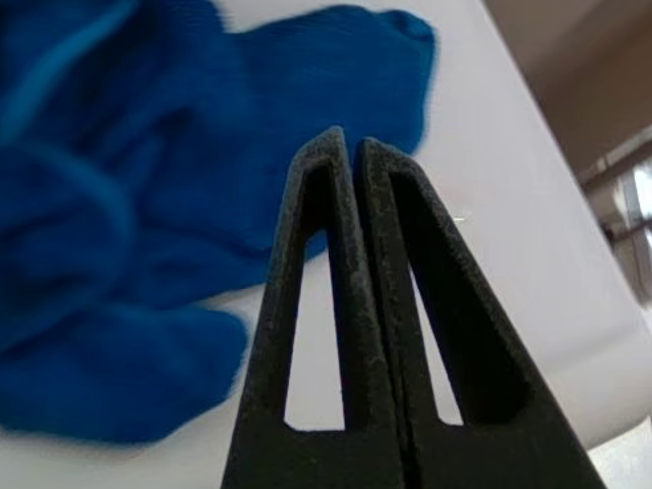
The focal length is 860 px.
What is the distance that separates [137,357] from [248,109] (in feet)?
0.279

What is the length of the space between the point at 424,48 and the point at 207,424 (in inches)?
6.76

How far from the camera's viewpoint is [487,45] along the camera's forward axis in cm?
36.9

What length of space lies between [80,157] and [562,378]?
0.188 meters

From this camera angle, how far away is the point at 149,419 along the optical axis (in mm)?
234

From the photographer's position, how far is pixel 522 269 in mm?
328

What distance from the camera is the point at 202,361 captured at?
238 millimetres

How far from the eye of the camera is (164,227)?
0.256 m

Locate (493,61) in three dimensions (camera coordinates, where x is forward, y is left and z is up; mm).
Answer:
(367, -72, 79)

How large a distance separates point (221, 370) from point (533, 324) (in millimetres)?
132

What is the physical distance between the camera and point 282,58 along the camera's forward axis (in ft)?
0.976

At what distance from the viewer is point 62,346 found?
0.761 feet

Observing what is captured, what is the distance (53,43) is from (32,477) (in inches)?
4.66

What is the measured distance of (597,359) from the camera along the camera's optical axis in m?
0.324

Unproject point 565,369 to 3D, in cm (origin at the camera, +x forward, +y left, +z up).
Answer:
(31.8, -8.7, -4.5)

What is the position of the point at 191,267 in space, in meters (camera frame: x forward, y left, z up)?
(0.256, 0.040, -0.007)

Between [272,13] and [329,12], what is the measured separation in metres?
0.028

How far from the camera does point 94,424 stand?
0.760ft
